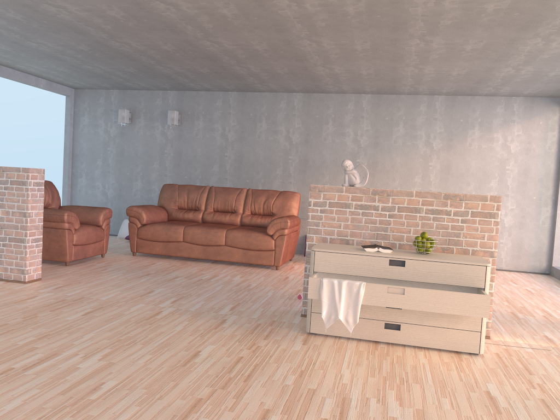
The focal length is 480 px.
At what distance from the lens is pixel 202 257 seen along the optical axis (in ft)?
20.0

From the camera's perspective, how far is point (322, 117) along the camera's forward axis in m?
7.43

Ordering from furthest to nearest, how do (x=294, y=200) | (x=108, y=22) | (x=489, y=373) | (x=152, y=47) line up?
(x=294, y=200), (x=152, y=47), (x=108, y=22), (x=489, y=373)

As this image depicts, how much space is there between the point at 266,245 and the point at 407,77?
107 inches

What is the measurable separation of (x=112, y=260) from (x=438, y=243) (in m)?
3.96

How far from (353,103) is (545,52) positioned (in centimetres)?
300

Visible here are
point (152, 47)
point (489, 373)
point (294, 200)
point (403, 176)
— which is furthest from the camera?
point (403, 176)

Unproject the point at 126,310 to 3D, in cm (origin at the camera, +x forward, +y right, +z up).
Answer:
(374, -118, -78)

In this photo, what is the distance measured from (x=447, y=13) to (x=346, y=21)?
2.70 feet

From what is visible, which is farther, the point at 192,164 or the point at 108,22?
the point at 192,164

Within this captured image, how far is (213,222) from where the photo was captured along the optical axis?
6654 mm

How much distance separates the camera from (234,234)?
597cm

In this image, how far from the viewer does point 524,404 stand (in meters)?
2.47

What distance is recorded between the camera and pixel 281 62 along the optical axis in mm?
5688

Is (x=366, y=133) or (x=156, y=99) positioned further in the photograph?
(x=156, y=99)

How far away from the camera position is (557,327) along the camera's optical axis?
158 inches

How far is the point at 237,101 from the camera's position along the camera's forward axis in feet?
25.3

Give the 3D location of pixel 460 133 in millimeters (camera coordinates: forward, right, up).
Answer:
(7003, 2610, 1109)

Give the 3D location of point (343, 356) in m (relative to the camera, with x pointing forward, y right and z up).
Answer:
(3.01, 0.40, -0.91)

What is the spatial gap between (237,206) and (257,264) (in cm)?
107

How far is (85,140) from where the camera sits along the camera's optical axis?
8.34 meters

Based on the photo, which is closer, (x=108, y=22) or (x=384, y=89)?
(x=108, y=22)

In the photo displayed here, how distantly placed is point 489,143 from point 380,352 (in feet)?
15.9
